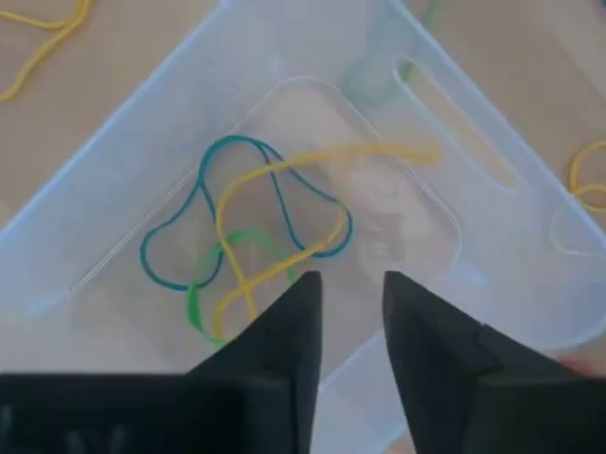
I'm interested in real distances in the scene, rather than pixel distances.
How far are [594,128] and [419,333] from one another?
0.173 meters

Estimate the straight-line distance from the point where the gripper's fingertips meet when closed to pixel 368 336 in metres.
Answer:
0.098

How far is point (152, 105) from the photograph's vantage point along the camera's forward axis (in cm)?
18.5

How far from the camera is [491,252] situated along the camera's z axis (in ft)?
0.640

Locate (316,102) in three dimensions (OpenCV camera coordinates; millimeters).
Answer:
(6, -56, 185)

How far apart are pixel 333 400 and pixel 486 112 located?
156mm

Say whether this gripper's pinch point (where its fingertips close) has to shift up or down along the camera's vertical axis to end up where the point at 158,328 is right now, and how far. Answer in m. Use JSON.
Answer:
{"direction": "down", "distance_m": 0.030}

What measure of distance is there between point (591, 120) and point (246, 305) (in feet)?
0.601

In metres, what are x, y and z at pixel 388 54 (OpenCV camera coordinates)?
(0.038, -0.078, 0.184)

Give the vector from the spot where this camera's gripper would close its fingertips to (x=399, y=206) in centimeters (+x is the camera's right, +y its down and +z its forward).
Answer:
(3.4, -2.8, 8.2)

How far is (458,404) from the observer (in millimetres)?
64

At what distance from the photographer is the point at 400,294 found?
0.288 ft

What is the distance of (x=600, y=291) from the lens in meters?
0.199

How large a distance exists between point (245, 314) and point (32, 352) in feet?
0.346

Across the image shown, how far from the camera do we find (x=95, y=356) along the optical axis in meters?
0.197

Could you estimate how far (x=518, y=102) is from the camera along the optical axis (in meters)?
0.188

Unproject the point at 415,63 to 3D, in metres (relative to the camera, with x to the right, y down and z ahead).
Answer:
(0.051, -0.074, 0.185)

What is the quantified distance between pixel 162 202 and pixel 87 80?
64 millimetres

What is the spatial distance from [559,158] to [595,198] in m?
0.027

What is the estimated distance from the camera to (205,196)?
18.8cm

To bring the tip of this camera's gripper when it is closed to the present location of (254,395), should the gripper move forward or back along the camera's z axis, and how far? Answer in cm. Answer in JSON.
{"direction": "back", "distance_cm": 6.6}

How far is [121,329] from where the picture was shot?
19.5 centimetres
